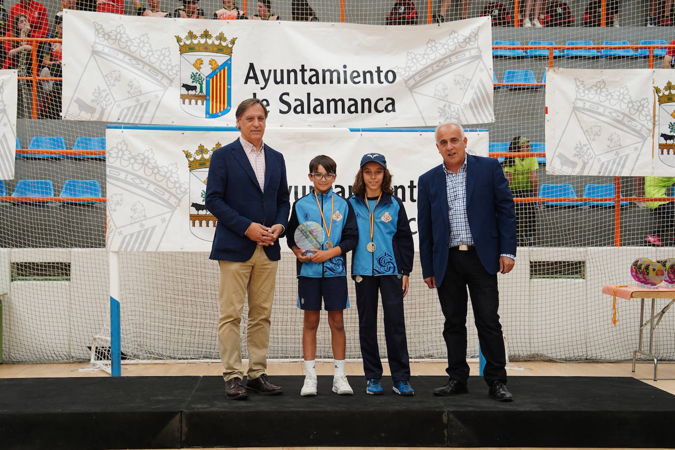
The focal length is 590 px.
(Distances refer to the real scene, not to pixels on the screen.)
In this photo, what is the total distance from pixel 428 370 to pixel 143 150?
9.94 feet

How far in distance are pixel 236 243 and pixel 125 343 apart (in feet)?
9.13

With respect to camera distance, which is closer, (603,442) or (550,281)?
(603,442)

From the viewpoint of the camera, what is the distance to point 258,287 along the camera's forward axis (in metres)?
3.51

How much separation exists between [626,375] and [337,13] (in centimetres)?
489

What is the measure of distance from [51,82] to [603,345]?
623 centimetres

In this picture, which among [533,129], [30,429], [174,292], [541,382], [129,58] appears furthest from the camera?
[533,129]

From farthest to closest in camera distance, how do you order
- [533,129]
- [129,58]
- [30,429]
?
[533,129] → [129,58] → [30,429]

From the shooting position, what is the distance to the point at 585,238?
6055mm

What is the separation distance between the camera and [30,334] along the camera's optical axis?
5.52 m

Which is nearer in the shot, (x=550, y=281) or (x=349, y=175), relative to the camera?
(x=349, y=175)

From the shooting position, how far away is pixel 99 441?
120 inches

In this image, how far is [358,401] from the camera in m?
3.29

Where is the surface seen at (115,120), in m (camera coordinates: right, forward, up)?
(-1.77, 4.70, 0.83)

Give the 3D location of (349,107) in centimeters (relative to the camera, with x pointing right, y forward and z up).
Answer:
(9, 482, 96)

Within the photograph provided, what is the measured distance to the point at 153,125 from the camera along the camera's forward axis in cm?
464

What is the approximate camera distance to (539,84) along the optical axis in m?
5.81

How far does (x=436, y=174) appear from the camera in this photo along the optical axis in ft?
11.8

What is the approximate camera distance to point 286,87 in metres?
4.78

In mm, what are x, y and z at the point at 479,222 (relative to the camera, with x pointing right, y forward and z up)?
(822, 3410, 13)

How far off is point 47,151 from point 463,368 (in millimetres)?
4223

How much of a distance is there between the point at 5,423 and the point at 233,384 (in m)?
1.16

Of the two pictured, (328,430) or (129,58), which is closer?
(328,430)
